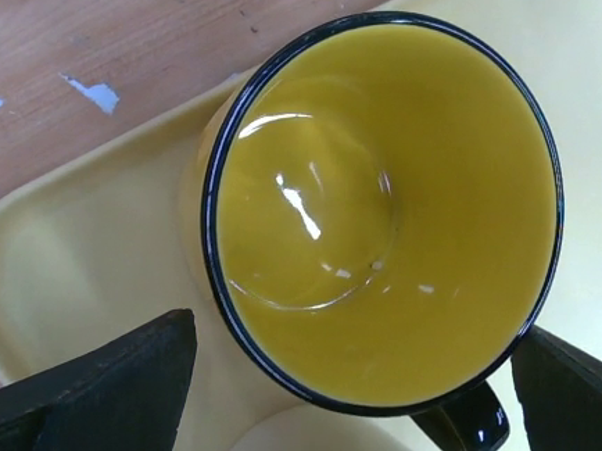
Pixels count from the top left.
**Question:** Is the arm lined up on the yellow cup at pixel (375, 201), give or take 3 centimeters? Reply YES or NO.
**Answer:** YES

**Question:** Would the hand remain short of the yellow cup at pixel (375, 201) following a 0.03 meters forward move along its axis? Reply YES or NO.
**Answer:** YES

